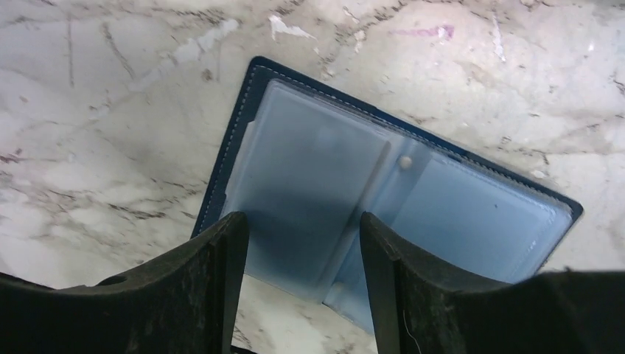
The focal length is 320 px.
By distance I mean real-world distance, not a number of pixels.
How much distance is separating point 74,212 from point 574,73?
248mm

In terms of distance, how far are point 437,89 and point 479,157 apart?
0.04 meters

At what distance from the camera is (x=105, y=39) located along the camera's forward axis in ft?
0.47

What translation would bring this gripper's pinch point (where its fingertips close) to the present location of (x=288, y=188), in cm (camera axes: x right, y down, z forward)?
(-0.7, -1.4, 0.4)

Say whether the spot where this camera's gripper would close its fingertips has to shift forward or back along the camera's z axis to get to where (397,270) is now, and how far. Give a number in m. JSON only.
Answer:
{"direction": "back", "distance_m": 0.067}

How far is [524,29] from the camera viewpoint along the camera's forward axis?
127 mm

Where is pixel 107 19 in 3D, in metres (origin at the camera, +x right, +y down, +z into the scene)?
(-0.091, -0.070, 0.139)

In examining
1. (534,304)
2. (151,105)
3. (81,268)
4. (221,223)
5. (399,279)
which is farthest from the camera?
(81,268)

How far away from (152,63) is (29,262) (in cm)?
14.2

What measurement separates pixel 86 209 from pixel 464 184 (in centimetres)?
19.3

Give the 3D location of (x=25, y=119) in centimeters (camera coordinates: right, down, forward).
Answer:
(-14.3, -3.0, 15.7)

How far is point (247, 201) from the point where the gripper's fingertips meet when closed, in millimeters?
30

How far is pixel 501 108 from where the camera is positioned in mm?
137

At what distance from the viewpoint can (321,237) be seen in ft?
0.53

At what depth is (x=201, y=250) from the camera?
9.6 centimetres

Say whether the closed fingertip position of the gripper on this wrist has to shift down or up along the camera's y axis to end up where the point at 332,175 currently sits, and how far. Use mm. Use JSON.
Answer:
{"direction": "up", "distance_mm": 21}

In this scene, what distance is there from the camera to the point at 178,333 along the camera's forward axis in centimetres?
7.4

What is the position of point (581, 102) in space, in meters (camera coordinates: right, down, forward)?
(0.113, -0.032, 0.134)

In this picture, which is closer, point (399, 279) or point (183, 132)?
point (399, 279)

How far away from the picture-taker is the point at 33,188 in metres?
0.17

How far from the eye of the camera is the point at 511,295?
3.9 cm

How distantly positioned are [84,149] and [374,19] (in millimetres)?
152

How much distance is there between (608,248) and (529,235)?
1.53 inches

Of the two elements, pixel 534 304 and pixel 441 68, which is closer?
pixel 534 304

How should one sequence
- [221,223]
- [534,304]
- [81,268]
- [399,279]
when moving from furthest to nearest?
[81,268]
[221,223]
[399,279]
[534,304]

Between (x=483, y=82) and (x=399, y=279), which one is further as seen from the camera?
(x=483, y=82)

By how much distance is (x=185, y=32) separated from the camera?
13.8cm
